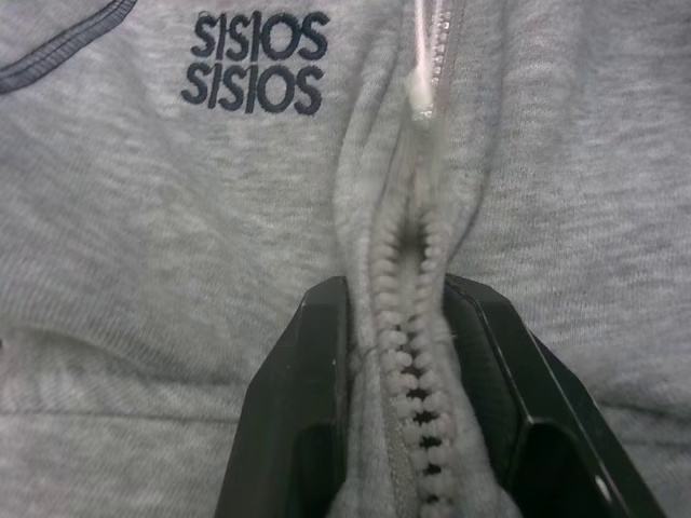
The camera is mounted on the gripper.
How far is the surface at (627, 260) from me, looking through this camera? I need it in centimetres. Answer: 9.5cm.
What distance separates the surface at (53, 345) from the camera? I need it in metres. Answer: 0.082m.
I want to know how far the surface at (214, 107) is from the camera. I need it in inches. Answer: 4.4in.
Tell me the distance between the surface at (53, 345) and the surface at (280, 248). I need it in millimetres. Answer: 50mm.
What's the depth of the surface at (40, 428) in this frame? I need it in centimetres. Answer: 7.9cm.
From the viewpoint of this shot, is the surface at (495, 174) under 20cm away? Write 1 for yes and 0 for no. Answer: 1
